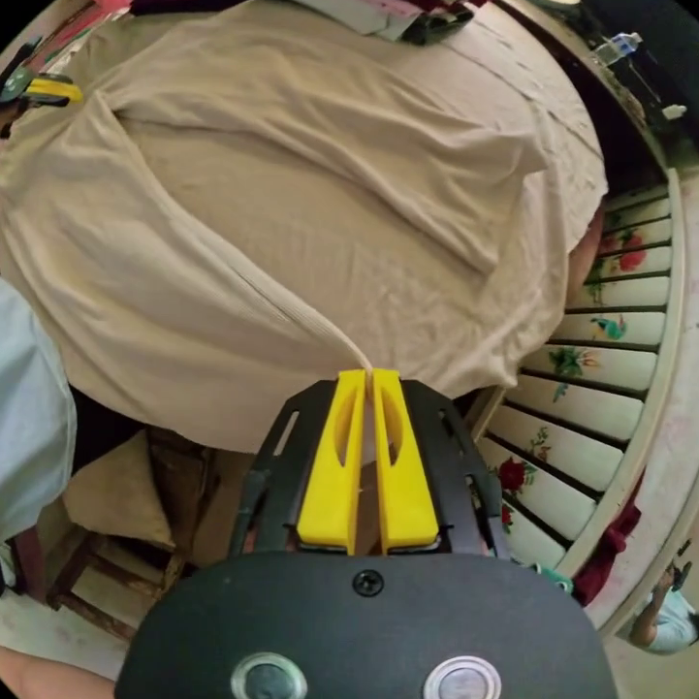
For this image, is the camera closer to the point at 519,519 or not, when compared with the point at 542,232? Answer yes or no.
No
Report the depth value at the point at 423,178.
29.0 centimeters
Distance from camera: which is greater, the point at 167,493 or the point at 413,221?
The point at 167,493
What is the depth value of the point at 352,288?
29.7 centimeters
What distance is the point at 135,456 from the camera at?
53.1 centimeters
Estimate the real-world distance between the point at 135,456 and the point at 423,178.
83.0 centimeters
Can you estimate how far the point at 352,288 is from the point at 167,493?
81.1 centimeters
